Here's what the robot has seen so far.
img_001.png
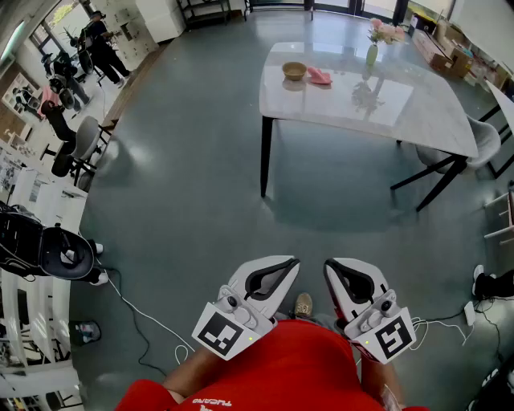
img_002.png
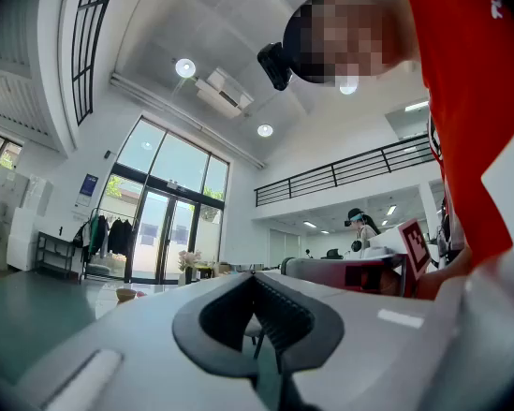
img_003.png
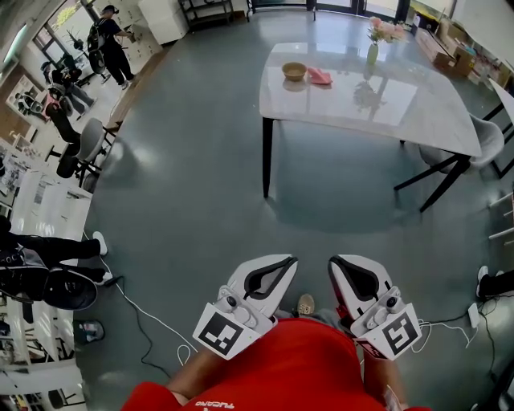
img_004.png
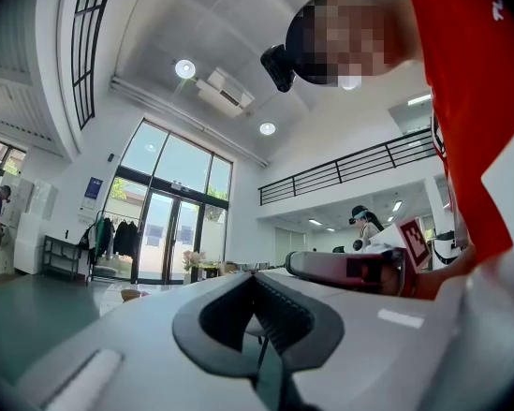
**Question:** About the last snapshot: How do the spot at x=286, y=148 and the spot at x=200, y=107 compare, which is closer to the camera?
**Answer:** The spot at x=200, y=107

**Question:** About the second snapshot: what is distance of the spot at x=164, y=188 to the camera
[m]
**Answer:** 3.41 metres

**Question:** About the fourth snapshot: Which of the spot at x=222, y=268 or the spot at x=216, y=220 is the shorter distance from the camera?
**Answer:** The spot at x=222, y=268

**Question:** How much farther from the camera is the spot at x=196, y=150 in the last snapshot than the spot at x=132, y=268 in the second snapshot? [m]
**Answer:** 1.98 metres

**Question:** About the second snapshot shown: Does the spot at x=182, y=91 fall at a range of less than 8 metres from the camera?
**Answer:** Yes

